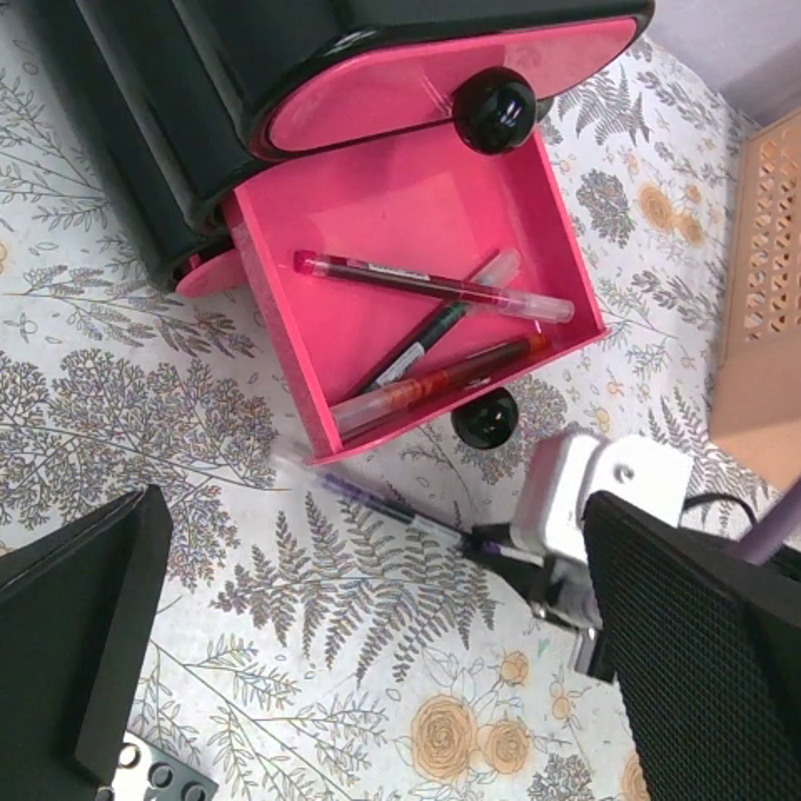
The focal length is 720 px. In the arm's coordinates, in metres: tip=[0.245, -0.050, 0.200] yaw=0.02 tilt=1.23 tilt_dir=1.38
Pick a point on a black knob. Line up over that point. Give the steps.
Black knob: pixel (494, 100)
Spot straight below the gripper: (152, 567)
Gap right in the image ≈ 0.067 m
Gap up in the image ≈ 0.153 m
Image right, in the arm's axes = (cos(yaw), sin(yaw)) = (cos(0.02), sin(0.02)) = (1.000, 0.020)
Image up, in the arm's axes = (-sin(yaw), cos(yaw)) = (-0.020, 1.000)
Move = gap right * image right + gap up * image up = 0.067 * (1.000, 0.020) + 0.153 * (-0.020, 1.000) = (0.064, 0.154) m
Target = tip + move = (0.245, -0.050) + (0.064, 0.154) = (0.309, 0.104) m
Length of the move = sqrt(0.064^2 + 0.154^2) = 0.167 m
Lined up before moving (within 0.02 m)? 0.167 >= 0.02, so no
